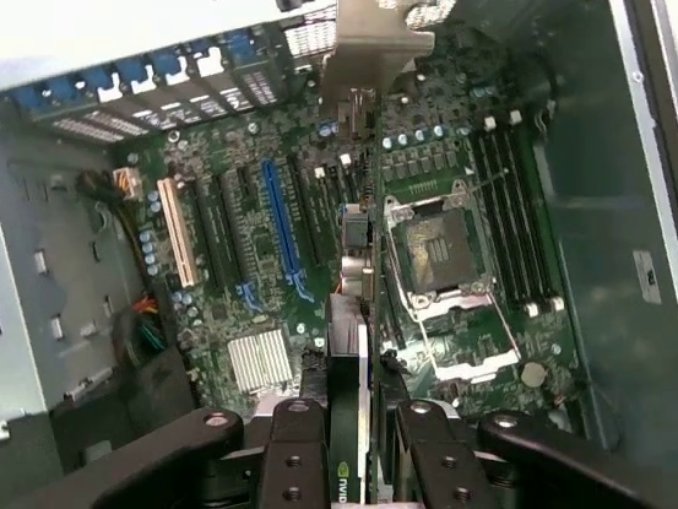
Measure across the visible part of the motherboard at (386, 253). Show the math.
Physical span ≈ 30.7 cm
Edge pixels: (178, 324), (542, 201)
Span in the image = √((542 - 178)² + (324 - 201)²) = 384 px
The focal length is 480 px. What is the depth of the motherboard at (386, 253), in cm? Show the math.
Depth = focal length × physical span / span in the image = 480 × 30.7 / 384 = 38.4 cm
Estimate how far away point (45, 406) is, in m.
0.246
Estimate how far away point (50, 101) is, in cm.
27.6
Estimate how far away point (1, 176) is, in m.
0.255
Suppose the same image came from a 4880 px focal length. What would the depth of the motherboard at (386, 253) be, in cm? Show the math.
Depth = focal length × physical span / span in the image = 4880 × 30.7 / 384 = 390.1 cm
